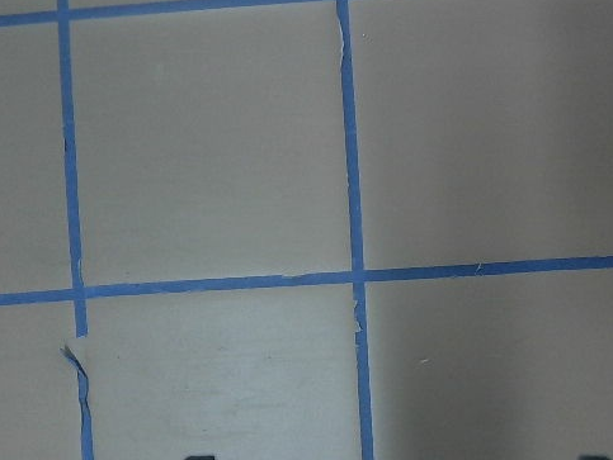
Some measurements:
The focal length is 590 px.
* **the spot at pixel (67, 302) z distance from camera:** 521 millimetres
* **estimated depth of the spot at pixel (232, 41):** 514 millimetres
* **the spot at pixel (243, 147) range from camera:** 510 millimetres
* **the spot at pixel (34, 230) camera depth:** 527 millimetres
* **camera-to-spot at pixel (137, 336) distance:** 513 millimetres
